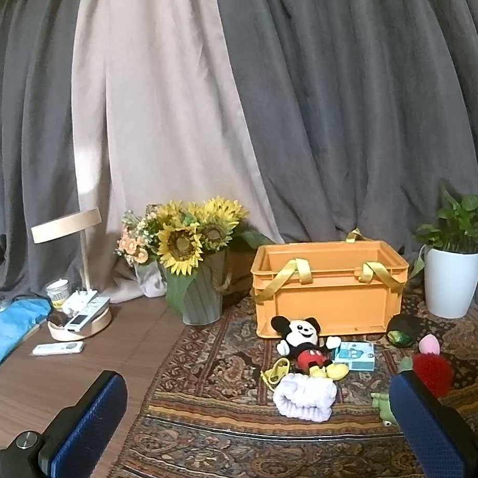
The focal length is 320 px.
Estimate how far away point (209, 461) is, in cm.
35.5
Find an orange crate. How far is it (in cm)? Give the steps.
Pixel: (329, 293)
Opposite edges: (251, 298), (407, 278)
Apparent size = sqrt((407 - 251)^2 + (298 - 278)^2) = 157 px
Real size ≈ 29.5 cm
Distance from the camera = focal length * real size / apparent size = 320 * 29.5 / 157 = 60.1 cm
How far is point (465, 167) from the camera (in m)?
0.567
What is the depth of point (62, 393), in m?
0.492
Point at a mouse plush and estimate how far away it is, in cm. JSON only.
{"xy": [308, 345], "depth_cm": 52.6}
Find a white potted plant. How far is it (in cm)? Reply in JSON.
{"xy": [453, 267], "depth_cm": 56.5}
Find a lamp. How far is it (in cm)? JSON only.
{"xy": [67, 226], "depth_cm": 59.7}
